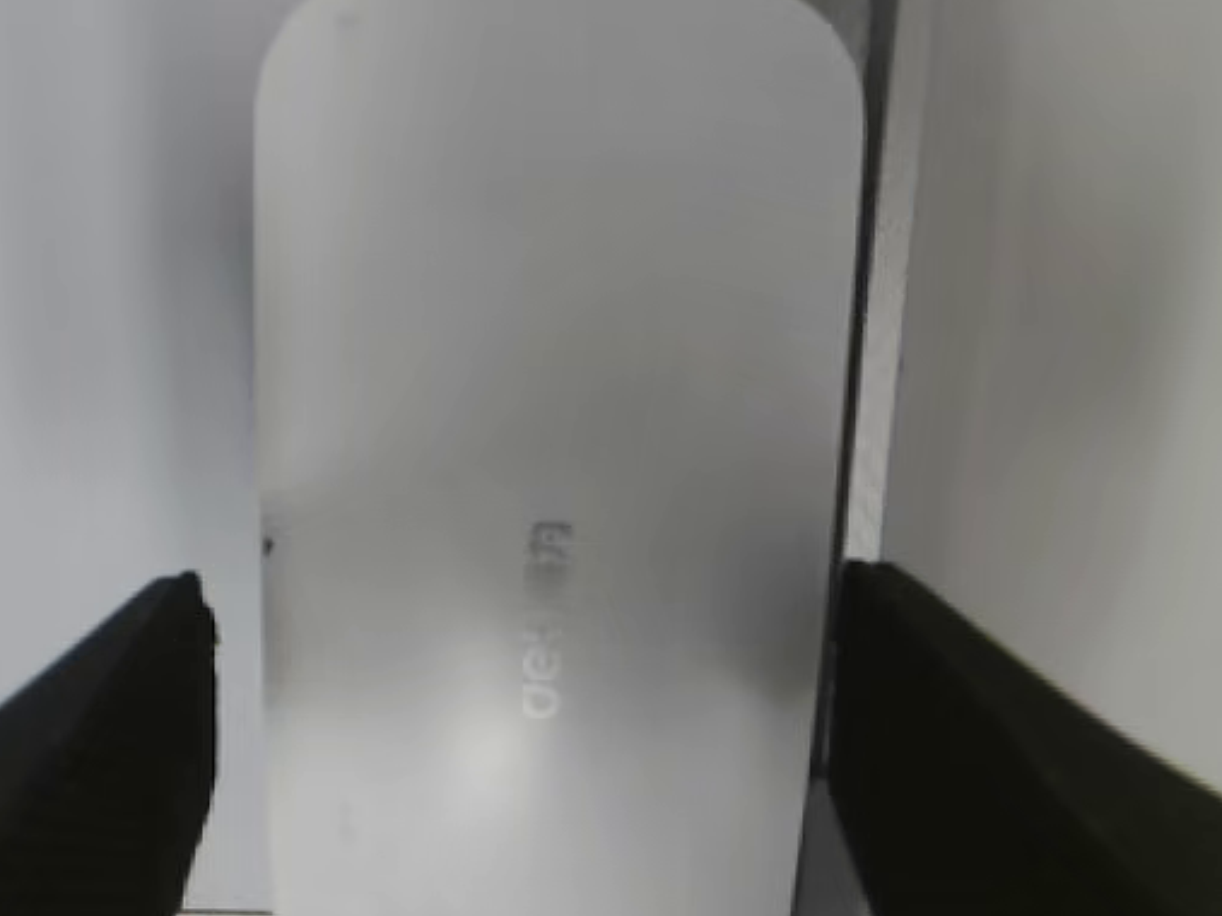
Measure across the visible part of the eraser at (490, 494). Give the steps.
Physical size ~ 6.4 cm
Endpoints: (259, 494), (835, 494)
Size in the image = 835 - 259 = 576 px
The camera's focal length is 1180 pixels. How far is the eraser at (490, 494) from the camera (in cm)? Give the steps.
Distance from the camera = focal length * physical size / size in the image = 1180 * 6.4 / 576 = 13.1 cm
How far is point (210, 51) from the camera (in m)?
0.146
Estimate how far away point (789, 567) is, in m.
0.133
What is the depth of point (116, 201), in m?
0.150
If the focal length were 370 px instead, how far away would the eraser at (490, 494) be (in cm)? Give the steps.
Distance from the camera = focal length * physical size / size in the image = 370 * 6.4 / 576 = 4.1 cm
